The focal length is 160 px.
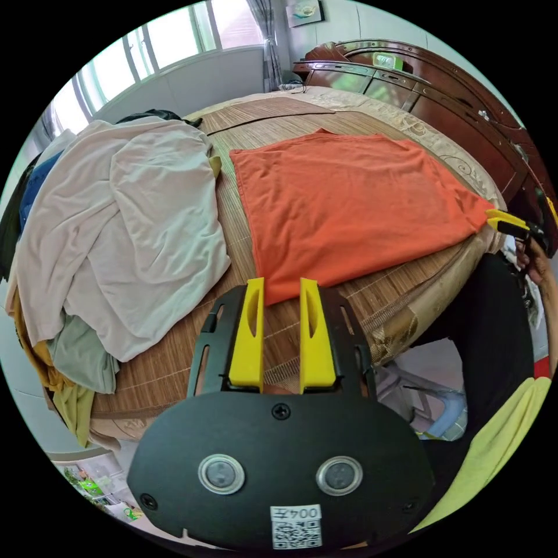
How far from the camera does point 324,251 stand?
193 millimetres

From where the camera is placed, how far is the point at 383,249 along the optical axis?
182 mm

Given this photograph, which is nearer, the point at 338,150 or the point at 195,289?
the point at 195,289

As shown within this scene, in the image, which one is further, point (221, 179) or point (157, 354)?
point (221, 179)

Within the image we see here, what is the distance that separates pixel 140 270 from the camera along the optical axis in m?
0.178

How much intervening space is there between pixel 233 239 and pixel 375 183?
26.2 cm

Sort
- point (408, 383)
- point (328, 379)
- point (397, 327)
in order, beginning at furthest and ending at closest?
point (408, 383)
point (397, 327)
point (328, 379)

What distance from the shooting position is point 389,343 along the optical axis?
6.59 inches

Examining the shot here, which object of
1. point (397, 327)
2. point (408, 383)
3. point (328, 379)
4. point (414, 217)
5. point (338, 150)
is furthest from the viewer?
point (408, 383)

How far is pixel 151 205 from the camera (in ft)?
0.623

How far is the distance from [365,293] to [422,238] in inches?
5.21

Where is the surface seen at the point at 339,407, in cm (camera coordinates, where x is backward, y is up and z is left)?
(-4.6, -4.3, -2.1)

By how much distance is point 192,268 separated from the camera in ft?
0.628

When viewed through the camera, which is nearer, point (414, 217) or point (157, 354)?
point (157, 354)

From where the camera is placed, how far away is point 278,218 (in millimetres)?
215

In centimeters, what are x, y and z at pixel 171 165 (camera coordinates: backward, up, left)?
(-22.3, 22.6, 20.9)

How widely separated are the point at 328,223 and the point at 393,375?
2.029 feet

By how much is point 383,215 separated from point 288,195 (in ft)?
0.492

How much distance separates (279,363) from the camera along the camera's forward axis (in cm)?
15.8

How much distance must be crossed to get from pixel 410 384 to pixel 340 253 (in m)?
0.553

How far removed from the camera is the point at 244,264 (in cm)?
20.6

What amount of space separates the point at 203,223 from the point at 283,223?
118 millimetres

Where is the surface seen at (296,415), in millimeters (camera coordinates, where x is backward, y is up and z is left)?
(-45, -44, -5)
